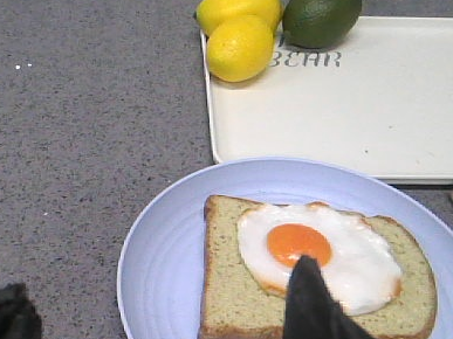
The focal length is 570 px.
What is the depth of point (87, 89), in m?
0.545
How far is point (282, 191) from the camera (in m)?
0.429
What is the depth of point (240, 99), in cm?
53.2
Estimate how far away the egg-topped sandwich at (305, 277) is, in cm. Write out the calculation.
True span ≈ 14.1 cm
Edges: (205, 273), (435, 283)
Span in pixels = √((435 - 205)² + (283 - 273)²) = 230 px
Depth = focal length · true span / span in pixels = 570 · 14.1 / 230 = 34.9 cm
